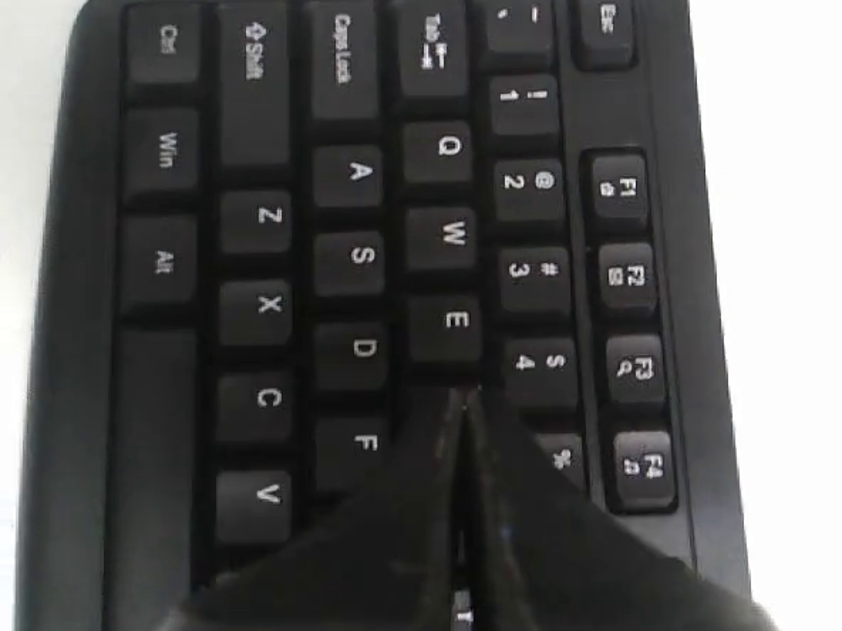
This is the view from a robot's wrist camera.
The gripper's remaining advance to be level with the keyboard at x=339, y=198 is 4.3 cm.
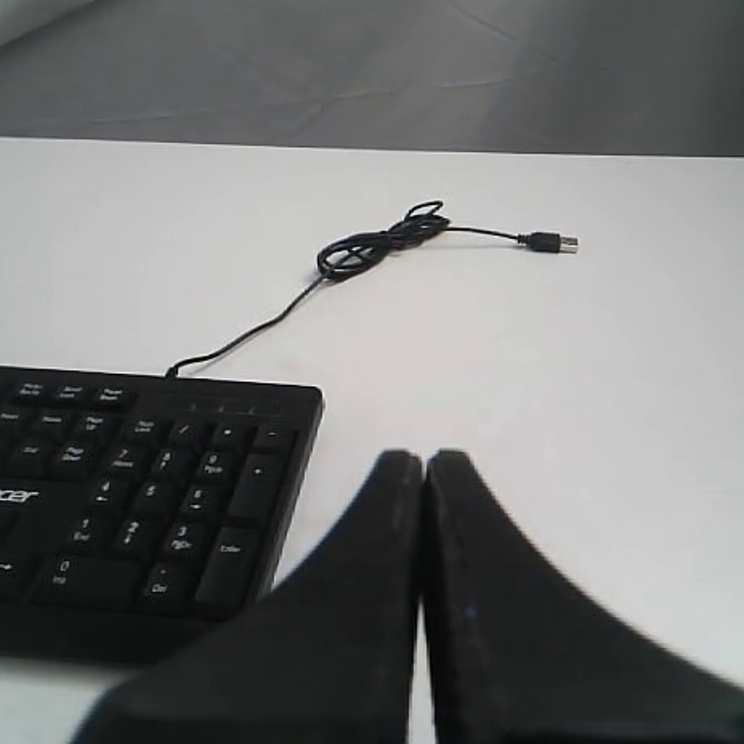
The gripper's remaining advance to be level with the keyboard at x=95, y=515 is 16.1 cm.
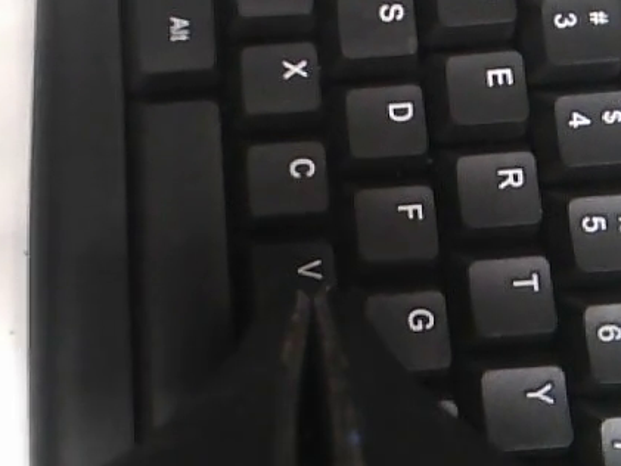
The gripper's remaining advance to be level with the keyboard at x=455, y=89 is 3.2 cm.
